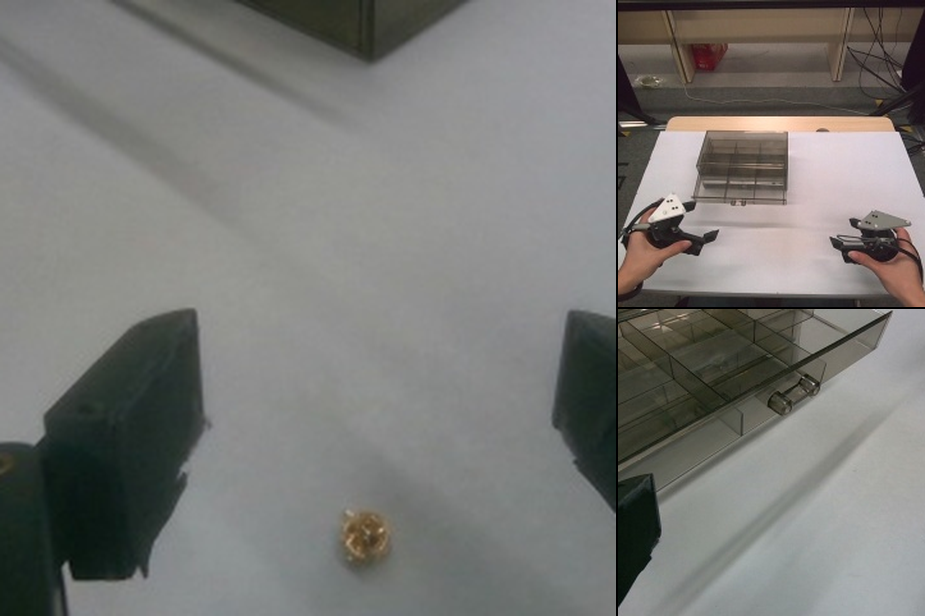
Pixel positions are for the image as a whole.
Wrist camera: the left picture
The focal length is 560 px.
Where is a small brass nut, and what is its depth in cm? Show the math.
Pixel: (366, 537)
Endpoints: (364, 512), (364, 565)
Size in the image = 565 - 512 = 53 px
Physical size: about 1.3 cm
Distance from the camera = focal length * physical size / size in the image = 560 * 1.3 / 53 = 13.7 cm
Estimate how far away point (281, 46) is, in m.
0.271
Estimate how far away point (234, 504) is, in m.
0.148
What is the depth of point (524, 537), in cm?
14.1
